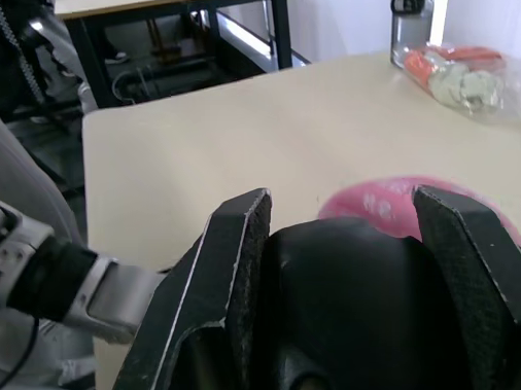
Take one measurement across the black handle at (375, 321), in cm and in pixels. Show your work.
True size ≈ 3.4 cm
Edges: (261, 321), (457, 321)
Size in pixels = 457 - 261 = 196 px
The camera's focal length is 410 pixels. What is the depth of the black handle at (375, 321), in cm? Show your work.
Distance from the camera = focal length * true size / size in pixels = 410 * 3.4 / 196 = 7.1 cm
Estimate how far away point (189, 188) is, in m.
0.560
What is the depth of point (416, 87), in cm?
75.5
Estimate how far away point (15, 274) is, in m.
0.287
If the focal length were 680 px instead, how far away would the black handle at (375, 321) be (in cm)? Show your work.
Distance from the camera = focal length * true size / size in pixels = 680 * 3.4 / 196 = 11.8 cm
